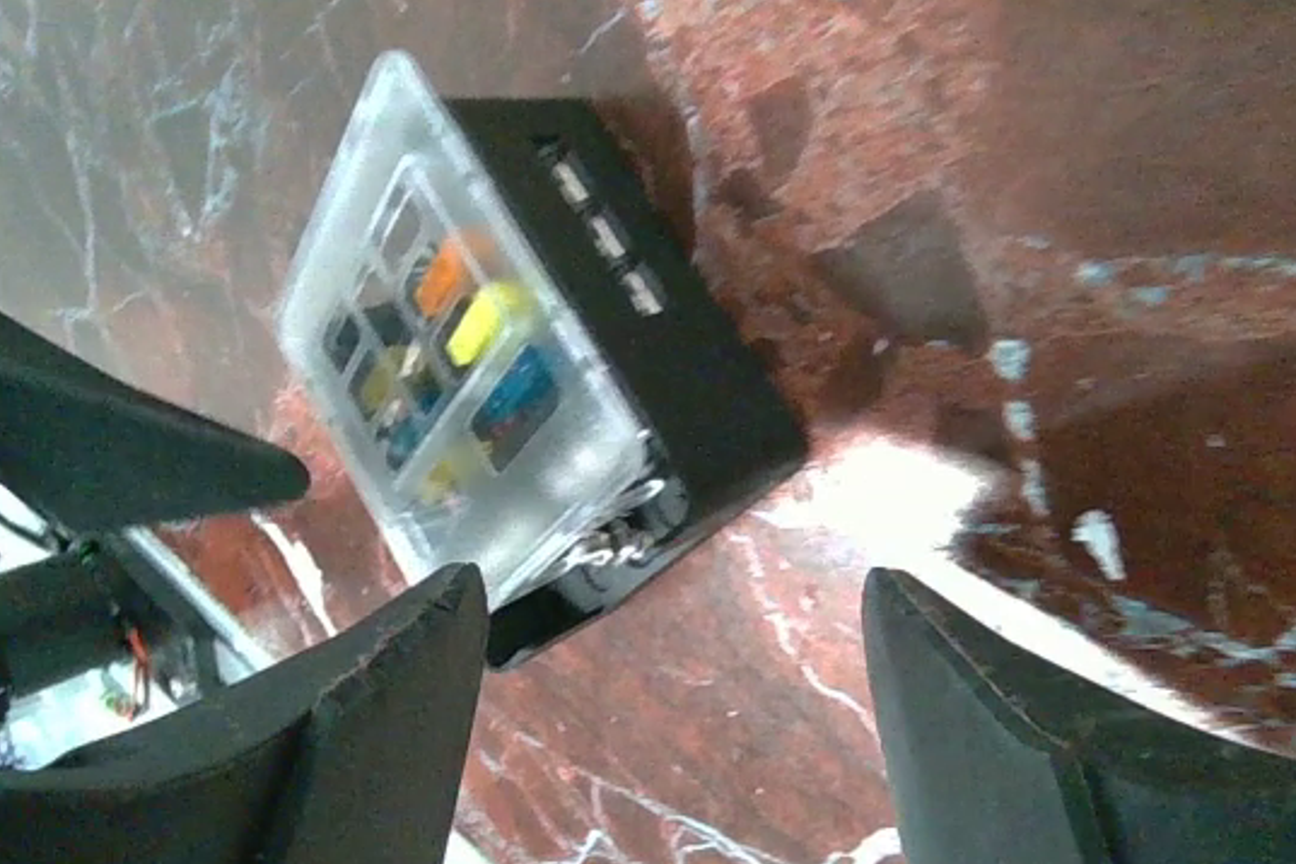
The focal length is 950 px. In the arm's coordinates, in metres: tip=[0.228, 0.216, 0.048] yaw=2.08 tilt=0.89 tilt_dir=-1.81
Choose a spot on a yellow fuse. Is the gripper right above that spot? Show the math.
Yellow fuse: pixel (498, 302)
Going straight down, the gripper lands at: (792, 514)
Offset right in the picture ≈ -0.037 m
Offset up in the picture ≈ 0.040 m
Picture right, in the arm's axes = (cos(yaw), sin(yaw)) = (cos(2.08), sin(2.08)) = (-0.487, 0.873)
Picture up, in the arm's axes = (-sin(yaw), cos(yaw)) = (-0.873, -0.487)
Move = offset right × picture right + offset up × picture up = -0.037 × (-0.487, 0.873) + 0.040 × (-0.873, -0.487) = (-0.017, -0.052) m
New position = tip + move = (0.228, 0.216) + (-0.017, -0.052) = (0.211, 0.164) m
Length of the move = √((-0.017)² + (-0.052)²) = 0.055 m
Lined up (within 0.02 m)? 0.055 ≥ 0.02, so no
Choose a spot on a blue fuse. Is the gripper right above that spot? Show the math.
Blue fuse: pixel (524, 394)
Going straight down, the gripper lands at: (792, 514)
Offset right in the picture ≈ -0.031 m
Offset up in the picture ≈ 0.025 m
Picture right, in the arm's axes = (cos(yaw), sin(yaw)) = (cos(2.08), sin(2.08)) = (-0.487, 0.873)
Picture up, in the arm's axes = (-sin(yaw), cos(yaw)) = (-0.873, -0.487)
Move = offset right × picture right + offset up × picture up = -0.031 × (-0.487, 0.873) + 0.025 × (-0.873, -0.487) = (-0.007, -0.039) m
New position = tip + move = (0.228, 0.216) + (-0.007, -0.039) = (0.221, 0.177) m
Length of the move = √((-0.007)² + (-0.039)²) = 0.040 m
Lined up (within 0.02 m)? 0.040 ≥ 0.02, so no
